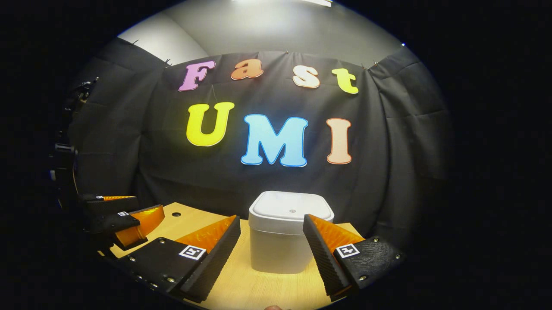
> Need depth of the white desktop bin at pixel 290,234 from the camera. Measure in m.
0.236m
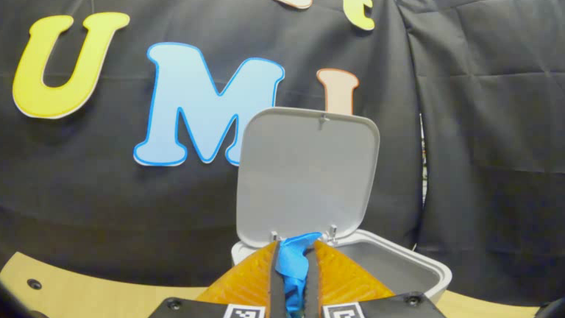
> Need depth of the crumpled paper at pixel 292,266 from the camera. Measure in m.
0.103m
